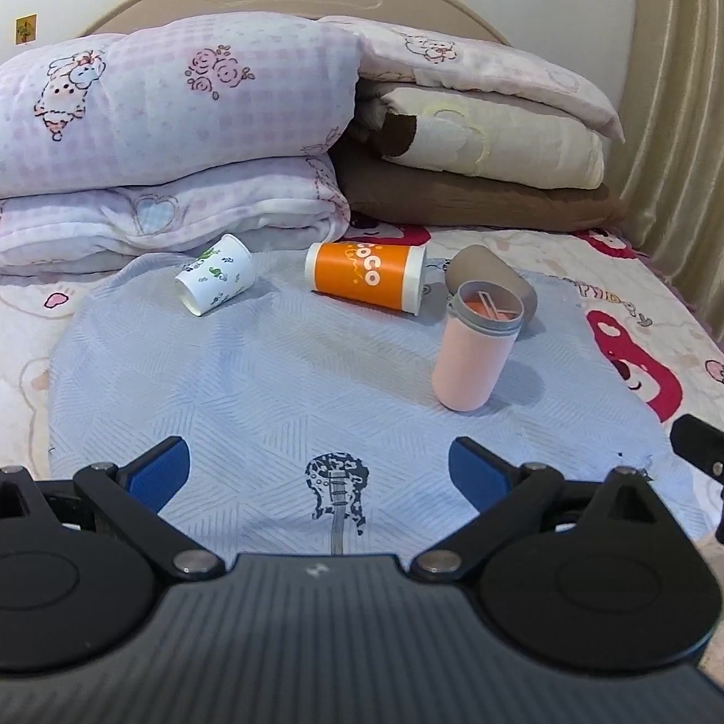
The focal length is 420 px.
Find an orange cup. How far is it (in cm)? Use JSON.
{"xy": [382, 275], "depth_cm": 44.7}
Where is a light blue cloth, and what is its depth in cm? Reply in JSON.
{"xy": [286, 388], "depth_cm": 39.2}
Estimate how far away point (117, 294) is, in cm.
49.4
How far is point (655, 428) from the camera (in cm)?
35.2
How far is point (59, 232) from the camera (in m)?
0.487
